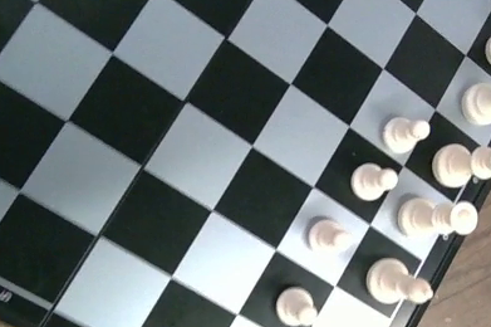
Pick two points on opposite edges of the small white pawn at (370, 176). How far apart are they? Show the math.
Real size ≈ 1.5 cm
Edges: (363, 165), (382, 193)
Size in the image = √((382 − 363)² + (193 − 165)²) = 34 px
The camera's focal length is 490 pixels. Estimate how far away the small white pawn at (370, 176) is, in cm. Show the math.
Distance from the camera = focal length × real size / size in the image = 490 × 1.5 / 34 = 21.6 cm
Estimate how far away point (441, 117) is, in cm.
23.1
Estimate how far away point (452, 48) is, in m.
0.231
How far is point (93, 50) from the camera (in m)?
0.188
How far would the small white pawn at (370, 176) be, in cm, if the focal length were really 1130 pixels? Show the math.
Distance from the camera = focal length × real size / size in the image = 1130 × 1.5 / 34 = 49.9 cm
